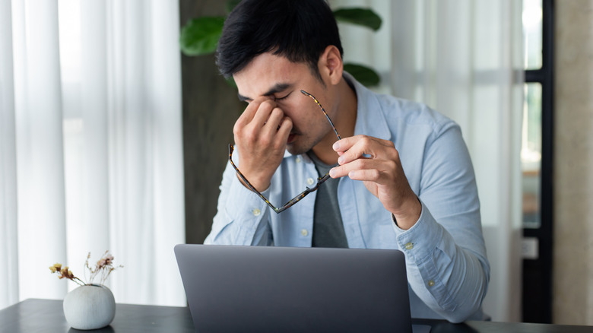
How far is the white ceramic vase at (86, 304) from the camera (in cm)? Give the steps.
Edge pixels: (62, 307), (115, 307)
Actual size ≈ 9.8 cm
Size in pixels = 115 − 62 = 53 px
Focal length ≈ 530 px
Depth = focal length × actual size ÷ size in pixels = 530 × 9.8 ÷ 53 = 98.0 cm
